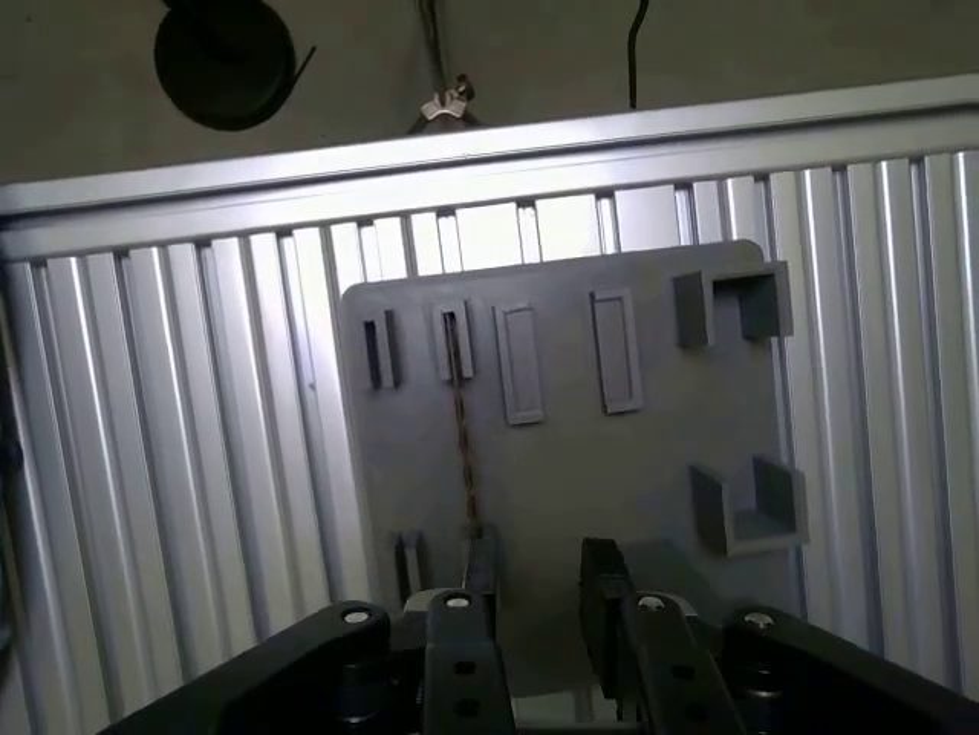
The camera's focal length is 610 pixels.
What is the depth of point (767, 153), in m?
0.30
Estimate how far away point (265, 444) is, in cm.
29.9
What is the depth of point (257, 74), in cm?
104.1
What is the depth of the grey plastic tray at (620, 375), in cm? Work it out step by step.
Physical size ~ 20.8 cm
Edge pixels: (362, 499), (778, 449)
Size in the image = sqrt((778 - 362)**2 + (499 - 449)**2) = 419 px
Distance from the camera = focal length * physical size / size in the image = 610 * 20.8 / 419 = 30.3 cm
